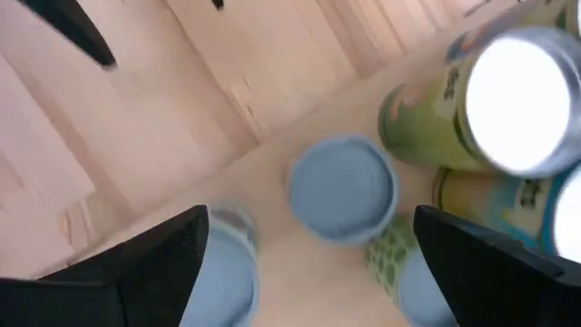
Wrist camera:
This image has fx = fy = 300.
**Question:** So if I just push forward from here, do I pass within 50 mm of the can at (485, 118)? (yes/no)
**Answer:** no

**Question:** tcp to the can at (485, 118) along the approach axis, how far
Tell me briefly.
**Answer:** 35 mm.

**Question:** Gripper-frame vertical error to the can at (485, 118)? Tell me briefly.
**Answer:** It's 29 mm up in the gripper's frame.

